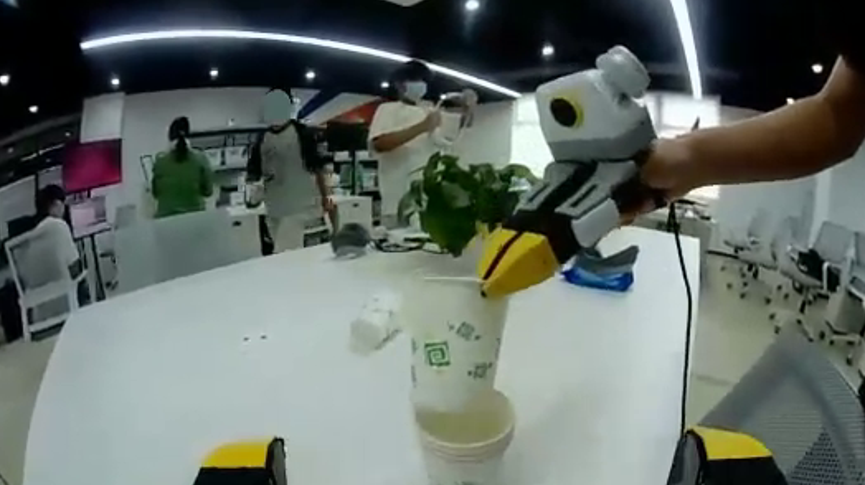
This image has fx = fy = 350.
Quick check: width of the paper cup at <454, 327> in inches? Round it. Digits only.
2
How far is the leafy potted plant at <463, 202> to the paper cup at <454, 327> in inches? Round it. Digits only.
24
